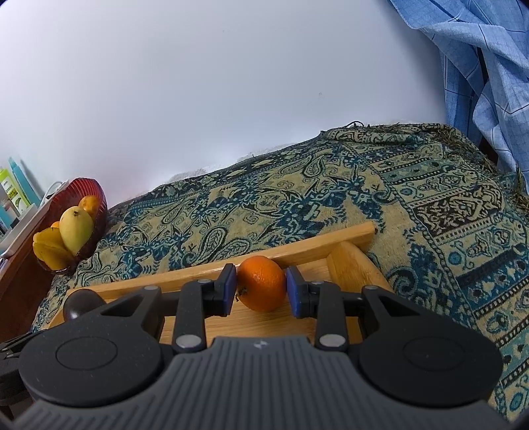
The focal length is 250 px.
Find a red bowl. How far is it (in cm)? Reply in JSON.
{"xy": [94, 189], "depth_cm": 41.5}
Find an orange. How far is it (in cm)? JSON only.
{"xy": [262, 283], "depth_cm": 13.6}
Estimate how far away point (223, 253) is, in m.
0.252
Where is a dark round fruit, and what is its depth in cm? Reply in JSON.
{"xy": [83, 302], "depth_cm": 16.0}
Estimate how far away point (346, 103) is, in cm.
45.0
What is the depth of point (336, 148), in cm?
36.8
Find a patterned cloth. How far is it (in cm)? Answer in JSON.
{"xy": [298, 205], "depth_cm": 27.5}
